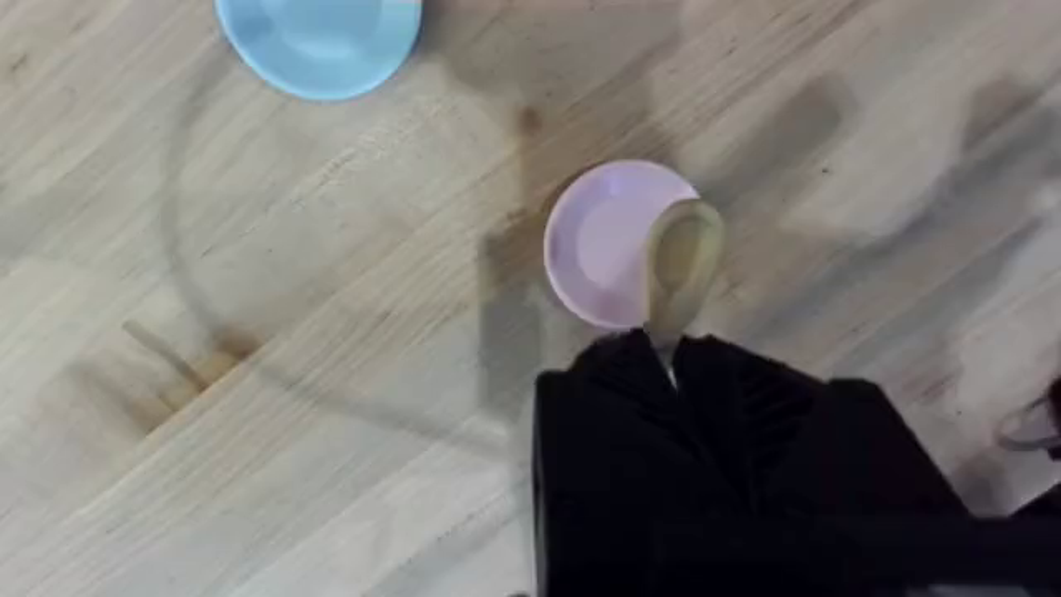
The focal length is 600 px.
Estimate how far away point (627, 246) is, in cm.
28.9
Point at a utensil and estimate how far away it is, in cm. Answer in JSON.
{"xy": [683, 256], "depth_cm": 18.8}
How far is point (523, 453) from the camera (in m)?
0.319
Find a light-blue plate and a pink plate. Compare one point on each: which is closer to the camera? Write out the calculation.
Light-blue plate: pixel (319, 38), depth ≈ 25.0 cm
Pink plate: pixel (612, 241), depth ≈ 28.7 cm
Compare the depths: 25.0 < 28.7
Closer to the camera: light-blue plate
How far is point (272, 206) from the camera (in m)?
0.269
